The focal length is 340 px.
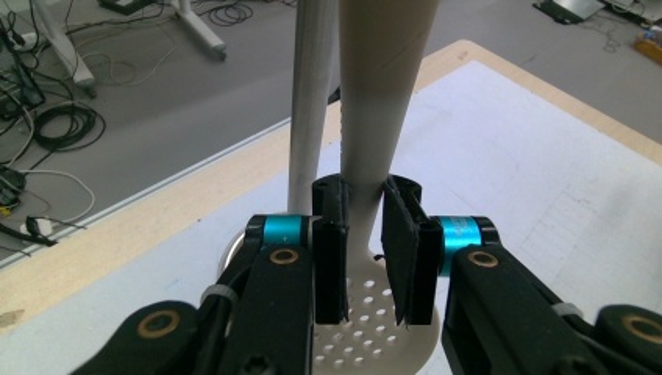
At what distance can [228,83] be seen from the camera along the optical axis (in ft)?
5.079

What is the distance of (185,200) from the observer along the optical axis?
1.305 ft

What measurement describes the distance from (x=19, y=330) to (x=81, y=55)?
168.6cm

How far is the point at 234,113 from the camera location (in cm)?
143.9

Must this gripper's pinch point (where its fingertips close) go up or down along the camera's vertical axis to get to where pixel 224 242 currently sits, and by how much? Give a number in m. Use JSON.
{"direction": "down", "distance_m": 0.051}

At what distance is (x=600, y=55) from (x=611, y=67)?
0.141 metres

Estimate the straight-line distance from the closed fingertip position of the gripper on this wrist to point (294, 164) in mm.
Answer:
97

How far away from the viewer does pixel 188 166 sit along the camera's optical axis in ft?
4.077

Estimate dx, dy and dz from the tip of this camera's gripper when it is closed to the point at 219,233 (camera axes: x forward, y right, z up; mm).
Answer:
(248, -129, -42)

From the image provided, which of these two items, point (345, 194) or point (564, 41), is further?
point (564, 41)

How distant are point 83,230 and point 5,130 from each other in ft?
4.126

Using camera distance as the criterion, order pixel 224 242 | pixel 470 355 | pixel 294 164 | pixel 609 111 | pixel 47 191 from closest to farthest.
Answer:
1. pixel 470 355
2. pixel 294 164
3. pixel 224 242
4. pixel 47 191
5. pixel 609 111

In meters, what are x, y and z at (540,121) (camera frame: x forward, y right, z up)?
(0.566, 0.352, 0.111)

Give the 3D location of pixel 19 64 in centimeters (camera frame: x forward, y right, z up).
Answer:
(118.3, -109.5, 43.0)

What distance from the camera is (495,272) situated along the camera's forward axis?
0.065 metres

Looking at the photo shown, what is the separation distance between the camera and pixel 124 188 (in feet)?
3.782

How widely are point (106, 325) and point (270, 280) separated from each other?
0.312 metres

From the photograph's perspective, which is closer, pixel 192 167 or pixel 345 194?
pixel 345 194

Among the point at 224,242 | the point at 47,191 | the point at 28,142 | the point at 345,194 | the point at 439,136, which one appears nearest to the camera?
the point at 345,194

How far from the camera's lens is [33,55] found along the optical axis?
1.427m

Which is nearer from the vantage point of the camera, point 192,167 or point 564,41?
point 192,167

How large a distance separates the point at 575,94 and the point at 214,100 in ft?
6.346

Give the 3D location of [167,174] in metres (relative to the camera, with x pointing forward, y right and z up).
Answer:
(1.212, -0.586, 0.047)

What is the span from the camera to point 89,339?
28.4cm

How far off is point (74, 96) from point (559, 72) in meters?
2.530

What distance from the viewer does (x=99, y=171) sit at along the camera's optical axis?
117.6 cm

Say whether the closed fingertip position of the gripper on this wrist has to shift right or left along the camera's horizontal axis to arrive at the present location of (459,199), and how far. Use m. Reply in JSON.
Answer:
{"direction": "right", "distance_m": 0.156}
